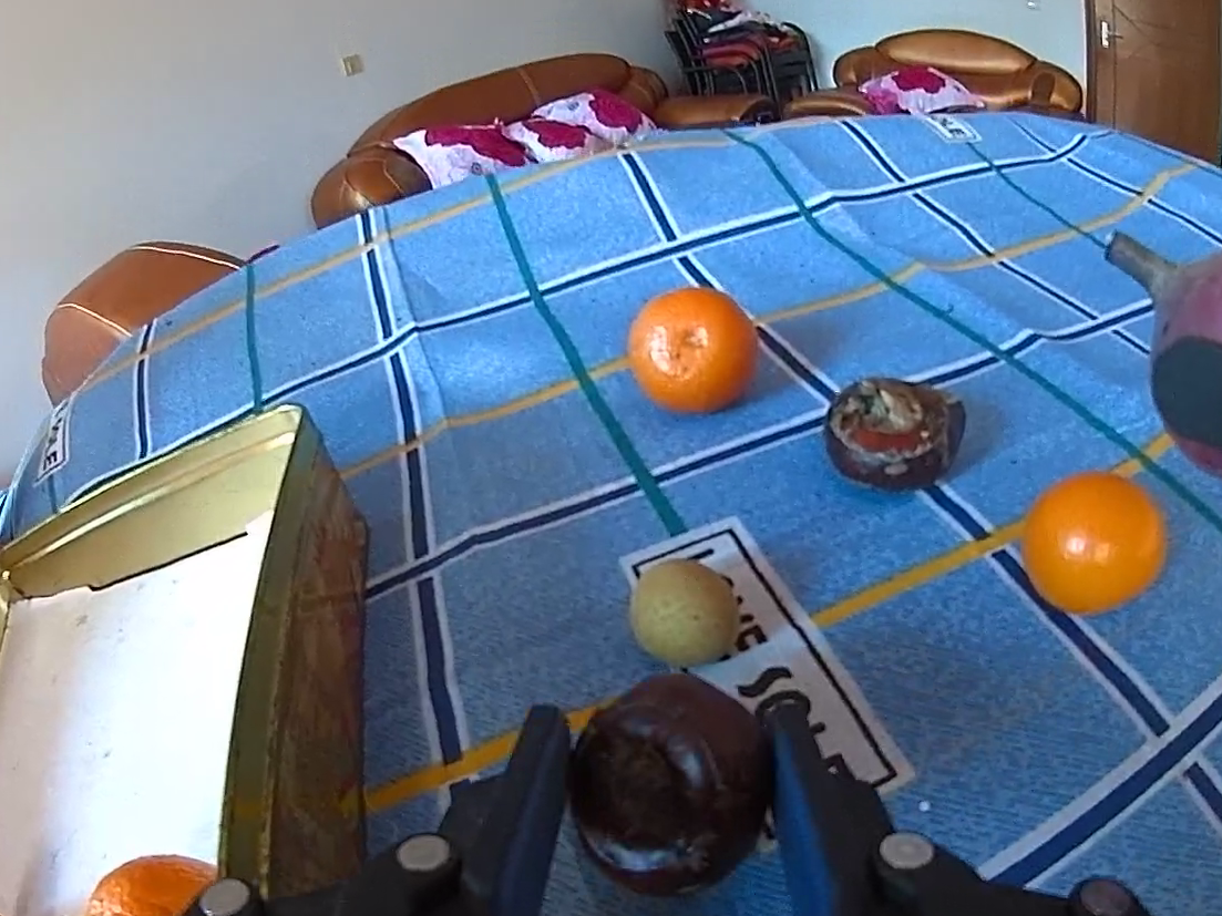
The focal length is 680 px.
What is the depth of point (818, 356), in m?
0.261
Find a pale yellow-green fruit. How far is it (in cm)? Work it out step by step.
Pixel: (681, 608)
Edge pixels: (629, 613), (738, 613)
Size in pixels = 738 − 629 = 109 px
Real size ≈ 2.6 cm
Distance from the camera = focal length × real size ÷ size in pixels = 680 × 2.6 ÷ 109 = 16.2 cm
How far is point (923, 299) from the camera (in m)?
0.282
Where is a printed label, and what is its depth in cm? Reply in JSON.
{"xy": [780, 658], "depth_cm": 16.2}
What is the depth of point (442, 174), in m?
1.995
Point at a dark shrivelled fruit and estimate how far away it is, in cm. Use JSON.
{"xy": [669, 773], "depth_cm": 10.6}
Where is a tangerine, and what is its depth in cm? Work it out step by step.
Pixel: (694, 343)
Edge pixels: (627, 350), (757, 350)
Size in pixels = 757 − 627 = 130 px
Real size ≈ 4.5 cm
Distance from the camera = focal length × real size ÷ size in pixels = 680 × 4.5 ÷ 130 = 23.5 cm
